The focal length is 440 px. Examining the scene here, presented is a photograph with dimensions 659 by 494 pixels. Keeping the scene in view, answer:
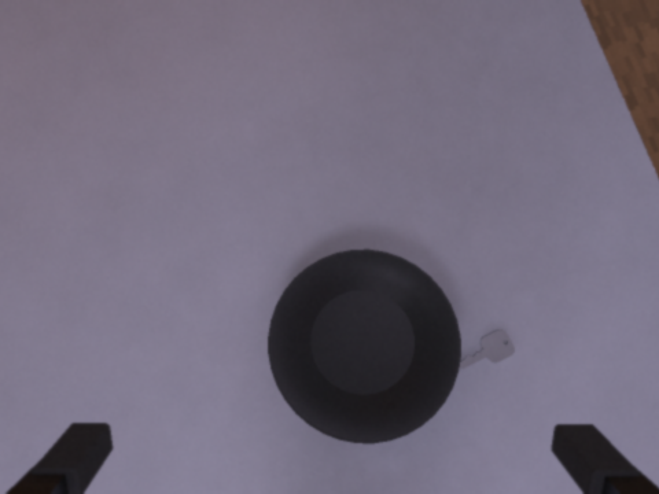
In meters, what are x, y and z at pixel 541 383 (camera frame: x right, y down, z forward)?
(0.176, 0.114, 0.370)

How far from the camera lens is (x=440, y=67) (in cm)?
38.9

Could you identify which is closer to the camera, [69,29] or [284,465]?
[284,465]

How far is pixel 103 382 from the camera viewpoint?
385mm

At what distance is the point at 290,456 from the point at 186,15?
0.410 meters

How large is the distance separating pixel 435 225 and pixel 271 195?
14.7 centimetres

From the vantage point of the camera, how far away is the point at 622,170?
377 mm

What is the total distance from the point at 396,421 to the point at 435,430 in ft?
0.131

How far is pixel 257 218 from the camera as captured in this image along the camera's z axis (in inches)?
15.28

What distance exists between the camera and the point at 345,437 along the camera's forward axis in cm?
35.4

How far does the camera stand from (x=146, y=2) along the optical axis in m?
0.405

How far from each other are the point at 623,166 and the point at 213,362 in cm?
39.0

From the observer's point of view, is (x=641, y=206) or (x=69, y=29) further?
(x=69, y=29)

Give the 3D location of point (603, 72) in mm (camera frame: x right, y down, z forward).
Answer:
(234, -149, 383)

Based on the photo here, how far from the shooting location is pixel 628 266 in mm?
372

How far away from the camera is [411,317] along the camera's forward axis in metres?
0.372
